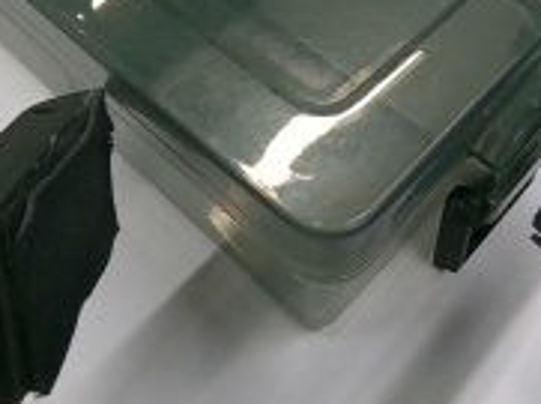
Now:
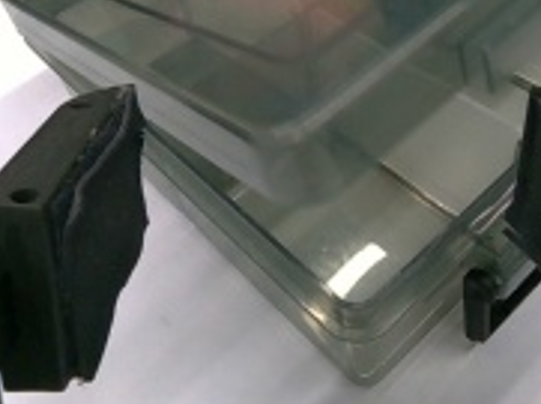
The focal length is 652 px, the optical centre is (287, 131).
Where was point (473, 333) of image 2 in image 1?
[445, 261]
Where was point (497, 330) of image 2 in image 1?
[471, 256]
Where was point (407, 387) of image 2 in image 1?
[364, 326]
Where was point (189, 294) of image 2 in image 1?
hidden
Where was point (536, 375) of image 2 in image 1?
[510, 308]
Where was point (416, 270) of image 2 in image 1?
[404, 189]
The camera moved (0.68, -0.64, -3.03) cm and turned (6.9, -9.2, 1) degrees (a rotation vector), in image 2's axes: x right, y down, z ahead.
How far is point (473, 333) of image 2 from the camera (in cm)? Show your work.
Same point in image 1: (445, 261)
Lens distortion: small
Without the rotation = (445, 261) rotated by (-6.9, 9.2, -1) degrees = (572, 351)
Parallax in x = 572 - 473 = 99 px
Pixels from centre = 572 - 287 = 285 px
Depth = (focal length * move right - pixels from centre * move ahead) / parallax = (652 * 0.68 - 285 * (-3.03)) / 99 = (443.36 - (-863.55)) / 99 = 1306.91 / 99 = 13.2 cm
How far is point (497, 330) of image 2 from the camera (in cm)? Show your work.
Same point in image 1: (471, 256)
Lens distortion: small
Without the rotation = (471, 256) rotated by (-6.9, 9.2, -1) degrees = (602, 346)
Parallax in x = 602 - 497 = 105 px
Pixels from centre = 602 - 287 = 315 px
Depth = (focal length * move right - pixels from centre * move ahead) / parallax = (652 * 0.68 - 315 * (-3.03)) / 105 = (443.36 - (-954.45)) / 105 = 1397.81 / 105 = 13.3 cm
